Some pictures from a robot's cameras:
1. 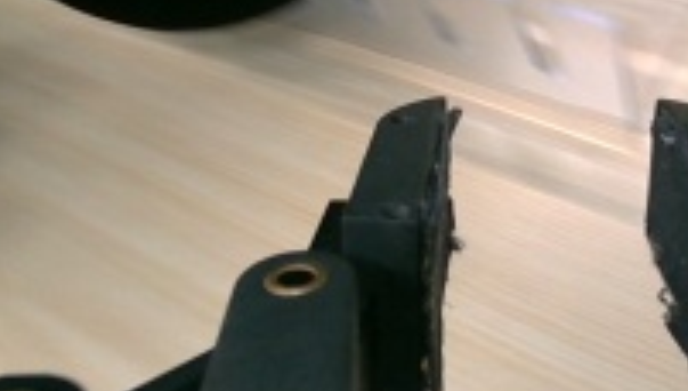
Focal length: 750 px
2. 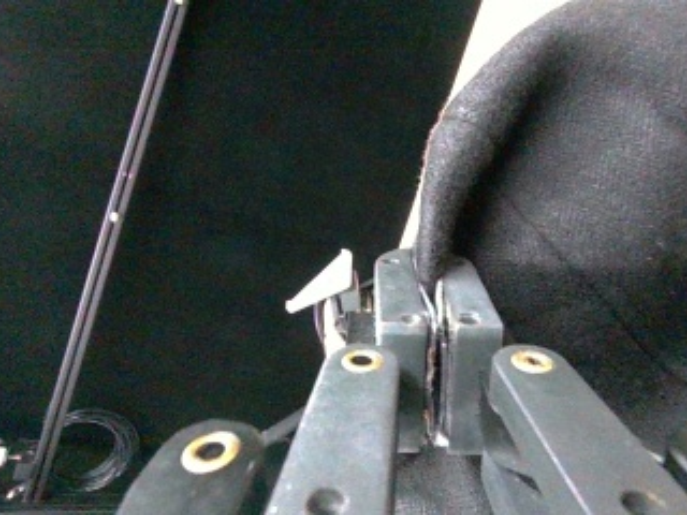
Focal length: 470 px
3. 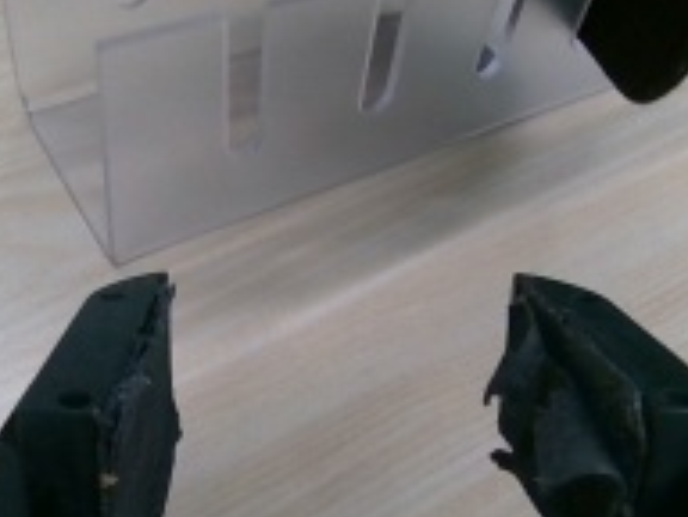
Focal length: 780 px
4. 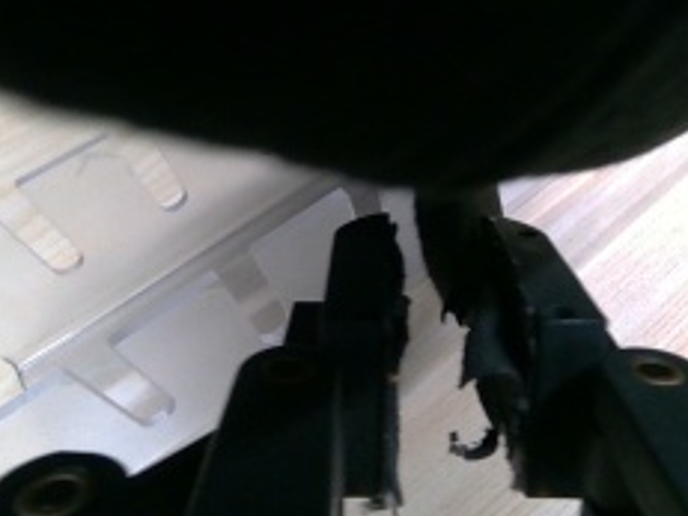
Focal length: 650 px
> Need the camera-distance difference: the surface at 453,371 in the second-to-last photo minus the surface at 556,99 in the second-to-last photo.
-6.8 centimetres
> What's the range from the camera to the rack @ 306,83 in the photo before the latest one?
18.4 centimetres
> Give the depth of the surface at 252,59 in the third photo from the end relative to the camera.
119.3 centimetres
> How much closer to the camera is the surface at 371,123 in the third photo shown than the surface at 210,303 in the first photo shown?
8.6 centimetres
